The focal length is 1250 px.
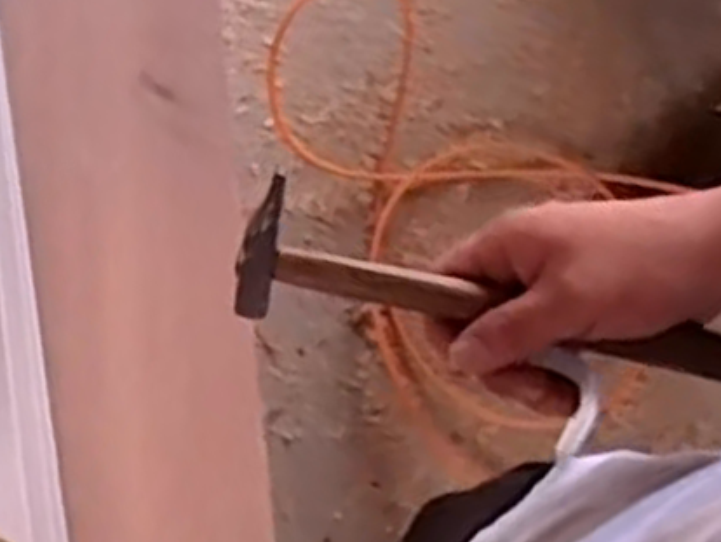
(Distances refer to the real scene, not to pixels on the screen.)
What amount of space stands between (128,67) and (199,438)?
0.218m

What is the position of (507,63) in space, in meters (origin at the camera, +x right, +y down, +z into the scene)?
(0.195, -0.276, 1.672)

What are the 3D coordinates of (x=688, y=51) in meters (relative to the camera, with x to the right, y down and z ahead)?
(0.449, -0.302, 1.742)

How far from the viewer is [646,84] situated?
1704 mm

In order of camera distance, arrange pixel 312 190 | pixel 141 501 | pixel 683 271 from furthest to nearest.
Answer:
1. pixel 312 190
2. pixel 141 501
3. pixel 683 271

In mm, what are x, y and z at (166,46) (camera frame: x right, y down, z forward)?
(-114, -132, 724)

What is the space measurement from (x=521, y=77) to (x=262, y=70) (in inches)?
13.91

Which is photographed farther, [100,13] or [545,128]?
[545,128]

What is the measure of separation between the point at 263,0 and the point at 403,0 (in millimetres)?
185

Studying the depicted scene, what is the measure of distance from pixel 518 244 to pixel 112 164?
0.270 meters

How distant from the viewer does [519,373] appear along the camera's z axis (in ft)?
1.868

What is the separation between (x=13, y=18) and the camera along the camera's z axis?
72.4cm

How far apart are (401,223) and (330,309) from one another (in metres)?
0.148

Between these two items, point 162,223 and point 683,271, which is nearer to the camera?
point 683,271

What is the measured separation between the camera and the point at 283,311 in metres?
1.508

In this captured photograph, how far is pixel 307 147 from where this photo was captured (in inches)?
61.28

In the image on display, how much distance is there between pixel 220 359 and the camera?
2.339 feet

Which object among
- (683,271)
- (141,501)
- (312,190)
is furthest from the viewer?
(312,190)

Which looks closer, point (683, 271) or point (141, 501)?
point (683, 271)

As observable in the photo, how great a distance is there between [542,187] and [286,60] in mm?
364

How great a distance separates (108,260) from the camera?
2.326 ft

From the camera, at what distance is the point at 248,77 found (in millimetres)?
1556

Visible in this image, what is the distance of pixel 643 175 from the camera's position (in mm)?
1572
